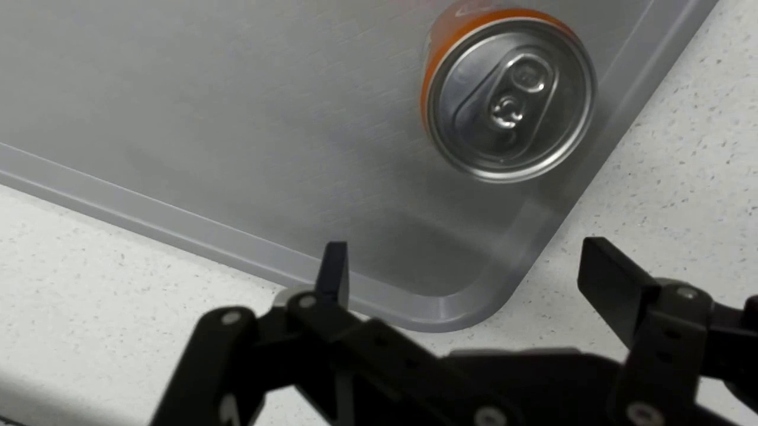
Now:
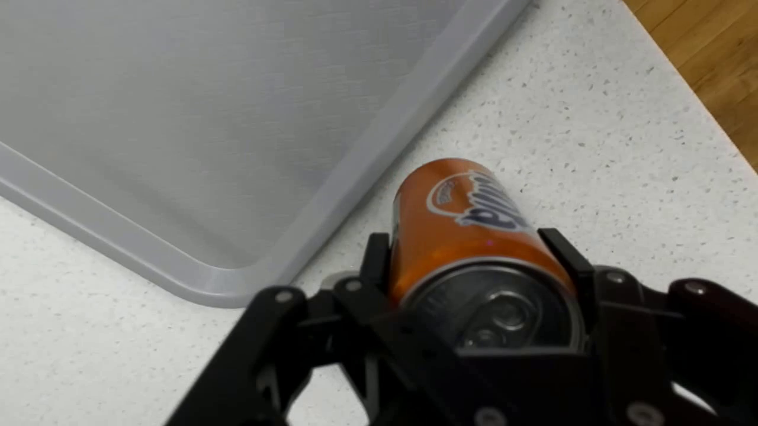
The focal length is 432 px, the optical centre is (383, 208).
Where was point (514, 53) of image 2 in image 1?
[704, 35]
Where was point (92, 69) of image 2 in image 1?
[312, 156]
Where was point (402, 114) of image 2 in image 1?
[602, 123]
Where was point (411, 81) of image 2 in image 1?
[603, 90]
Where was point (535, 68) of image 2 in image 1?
[729, 43]
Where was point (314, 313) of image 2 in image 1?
on the gripper
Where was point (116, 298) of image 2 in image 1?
hidden
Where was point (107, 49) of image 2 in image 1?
[323, 137]
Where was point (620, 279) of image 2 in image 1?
on the gripper
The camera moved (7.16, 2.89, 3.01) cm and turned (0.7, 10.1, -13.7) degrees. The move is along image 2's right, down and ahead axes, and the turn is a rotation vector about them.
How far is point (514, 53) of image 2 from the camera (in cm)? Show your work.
Match in image 1: (704, 35)
Lens distortion: small
With the camera's turn undone = (704, 35) rotated by (-0.7, -10.1, 13.7) degrees = (624, 123)
Disparity in x = 624 - 514 = 110 px
Pixels from centre = 624 - 383 = 241 px
Depth = (focal length * move right - pixels from centre * move ahead) / disparity = (432 * 7.16 - 241 * 3.01) / 110 = (3093.12 - 725.41) / 110 = 2367.71 / 110 = 21.5 cm
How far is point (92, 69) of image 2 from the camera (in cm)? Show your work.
Match in image 1: (312, 156)
Lens distortion: small
With the camera's turn undone = (312, 156) rotated by (-0.7, -10.1, 13.7) degrees = (246, 134)
Disparity in x = 246 - 92 = 154 px
Pixels from centre = 246 - 383 = -137 px
Depth = (focal length * move right - pixels from centre * move ahead) / disparity = (432 * 7.16 - (-137) * 3.01) / 154 = (3093.12 - (-412.37)) / 154 = 3505.49 / 154 = 22.8 cm
